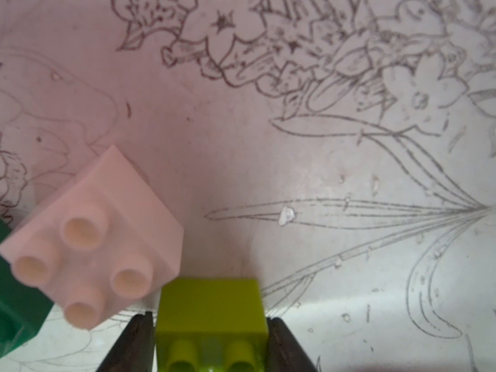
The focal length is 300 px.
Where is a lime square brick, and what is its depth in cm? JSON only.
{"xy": [212, 321], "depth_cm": 8.4}
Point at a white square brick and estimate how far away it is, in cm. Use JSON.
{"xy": [94, 248], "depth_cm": 6.7}
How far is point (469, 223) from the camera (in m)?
0.091
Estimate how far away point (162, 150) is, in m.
0.083
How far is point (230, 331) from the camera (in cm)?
8.2
